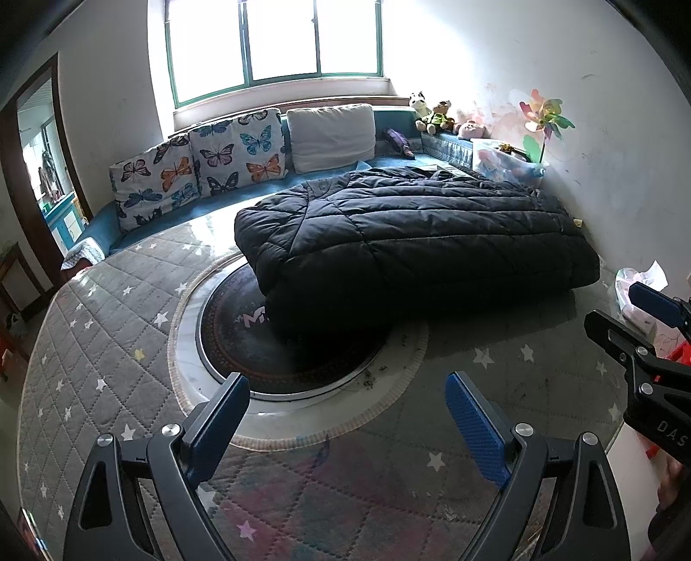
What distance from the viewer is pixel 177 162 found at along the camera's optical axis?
1.171m

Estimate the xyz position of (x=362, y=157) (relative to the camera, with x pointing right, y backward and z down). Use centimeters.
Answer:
(13.8, -158.3, -92.6)

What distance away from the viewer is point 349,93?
1994 millimetres

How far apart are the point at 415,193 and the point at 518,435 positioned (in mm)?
325

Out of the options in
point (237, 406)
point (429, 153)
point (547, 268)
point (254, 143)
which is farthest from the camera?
point (429, 153)

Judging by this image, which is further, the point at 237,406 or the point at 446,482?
the point at 446,482

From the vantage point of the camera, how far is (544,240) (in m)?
0.263

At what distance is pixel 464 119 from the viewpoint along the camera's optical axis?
148.8cm

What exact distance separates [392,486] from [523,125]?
1.845 meters

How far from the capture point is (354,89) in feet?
6.506

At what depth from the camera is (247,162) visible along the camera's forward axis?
133.9 cm

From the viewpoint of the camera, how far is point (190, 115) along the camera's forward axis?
154.6 centimetres

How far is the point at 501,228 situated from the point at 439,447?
242 millimetres

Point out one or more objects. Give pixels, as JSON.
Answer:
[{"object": "round dark inset", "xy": [277, 350]}, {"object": "grey star-quilted mat", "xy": [108, 354]}, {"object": "black quilted coat", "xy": [410, 242]}]

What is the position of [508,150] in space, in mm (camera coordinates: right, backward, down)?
(951, -1119, -834)

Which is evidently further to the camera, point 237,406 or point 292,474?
point 292,474

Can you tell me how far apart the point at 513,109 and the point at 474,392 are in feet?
6.110

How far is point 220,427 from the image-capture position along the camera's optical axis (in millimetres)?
76
